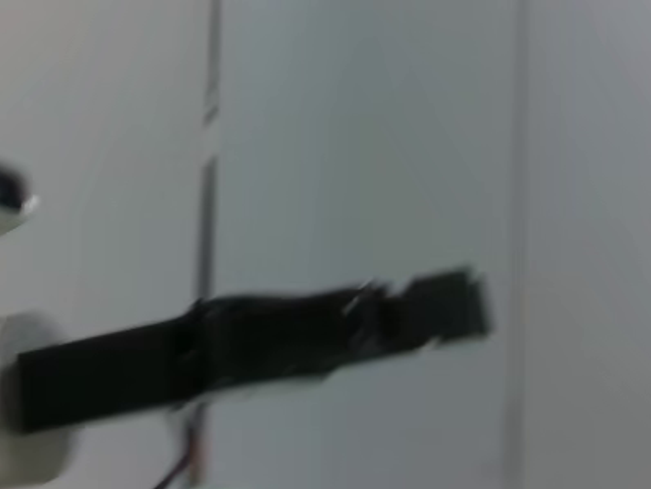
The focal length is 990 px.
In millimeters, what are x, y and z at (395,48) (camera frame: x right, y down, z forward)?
(52, -146, 733)

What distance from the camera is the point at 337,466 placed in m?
0.764

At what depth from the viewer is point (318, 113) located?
2.643 feet

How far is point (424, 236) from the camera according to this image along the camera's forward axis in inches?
27.53

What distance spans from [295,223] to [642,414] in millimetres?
350

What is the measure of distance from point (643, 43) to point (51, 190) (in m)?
0.519

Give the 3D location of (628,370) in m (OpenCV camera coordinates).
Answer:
(0.167, 0.069, 0.563)

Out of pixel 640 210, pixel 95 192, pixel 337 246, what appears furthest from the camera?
pixel 95 192

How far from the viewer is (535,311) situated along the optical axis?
616 millimetres

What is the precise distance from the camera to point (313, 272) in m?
0.801

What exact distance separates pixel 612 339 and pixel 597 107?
13.5 centimetres

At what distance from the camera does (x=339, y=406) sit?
76.6cm

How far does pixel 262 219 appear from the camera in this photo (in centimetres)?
86.4

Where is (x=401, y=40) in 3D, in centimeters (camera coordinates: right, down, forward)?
(5.6, -15.1, 72.9)

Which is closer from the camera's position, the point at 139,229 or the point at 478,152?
the point at 478,152

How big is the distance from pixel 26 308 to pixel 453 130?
16.24 inches

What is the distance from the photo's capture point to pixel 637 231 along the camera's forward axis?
56.2cm

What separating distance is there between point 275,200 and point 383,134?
0.482 feet

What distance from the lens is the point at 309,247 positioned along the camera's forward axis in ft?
2.641

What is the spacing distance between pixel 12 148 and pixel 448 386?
42.7 cm

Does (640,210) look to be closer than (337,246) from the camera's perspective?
Yes

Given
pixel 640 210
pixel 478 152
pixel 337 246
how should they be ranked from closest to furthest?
1. pixel 640 210
2. pixel 478 152
3. pixel 337 246

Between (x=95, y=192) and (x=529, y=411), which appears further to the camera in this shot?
(x=95, y=192)
